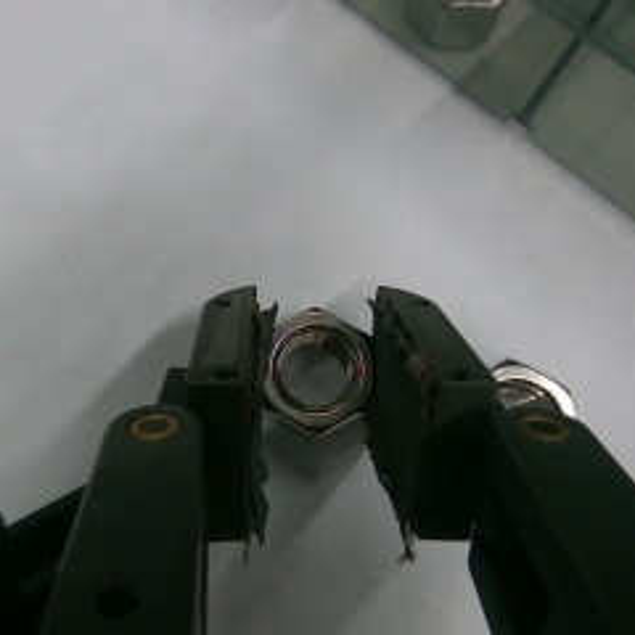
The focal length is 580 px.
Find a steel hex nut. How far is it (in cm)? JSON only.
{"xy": [318, 369], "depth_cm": 10.5}
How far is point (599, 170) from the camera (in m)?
0.119
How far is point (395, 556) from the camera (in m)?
0.105
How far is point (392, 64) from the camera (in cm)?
13.2
